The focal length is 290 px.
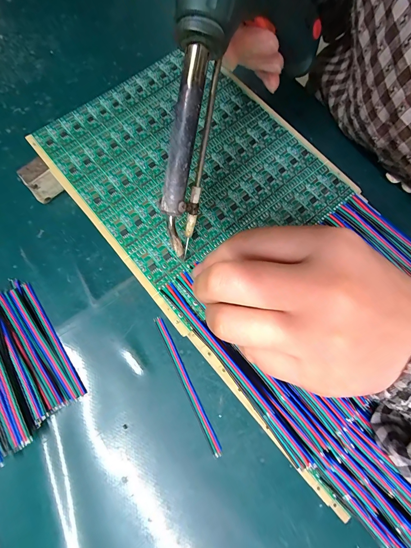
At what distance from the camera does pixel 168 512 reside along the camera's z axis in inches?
6.82

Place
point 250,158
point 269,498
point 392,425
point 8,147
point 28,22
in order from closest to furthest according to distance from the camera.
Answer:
point 392,425, point 269,498, point 250,158, point 8,147, point 28,22

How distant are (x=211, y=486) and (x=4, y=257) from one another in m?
0.227

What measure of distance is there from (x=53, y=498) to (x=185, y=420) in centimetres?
9.0

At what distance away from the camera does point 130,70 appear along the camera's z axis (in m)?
0.295

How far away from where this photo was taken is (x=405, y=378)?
0.121 metres

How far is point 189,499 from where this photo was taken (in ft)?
0.576

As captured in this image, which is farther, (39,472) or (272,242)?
(39,472)

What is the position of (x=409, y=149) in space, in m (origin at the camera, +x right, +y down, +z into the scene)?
(0.137, -0.084, 0.192)

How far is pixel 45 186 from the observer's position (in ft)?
0.754

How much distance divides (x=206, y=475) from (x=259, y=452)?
0.121 feet

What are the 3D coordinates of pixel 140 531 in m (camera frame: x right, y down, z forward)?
(-0.039, 0.153, 0.170)

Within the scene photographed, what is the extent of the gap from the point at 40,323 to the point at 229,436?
0.156 m

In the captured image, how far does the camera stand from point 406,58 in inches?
6.57

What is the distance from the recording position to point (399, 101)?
180 millimetres

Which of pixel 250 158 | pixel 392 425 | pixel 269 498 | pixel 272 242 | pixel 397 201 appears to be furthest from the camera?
pixel 397 201

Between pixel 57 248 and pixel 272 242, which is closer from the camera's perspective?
pixel 272 242

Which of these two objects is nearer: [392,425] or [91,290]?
[392,425]

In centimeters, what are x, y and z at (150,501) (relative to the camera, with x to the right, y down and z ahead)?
(-3.4, 13.9, 17.5)

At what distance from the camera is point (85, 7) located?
0.327m

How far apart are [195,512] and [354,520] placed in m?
0.095

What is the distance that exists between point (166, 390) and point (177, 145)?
0.510 ft

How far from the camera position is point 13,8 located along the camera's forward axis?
32.8 cm
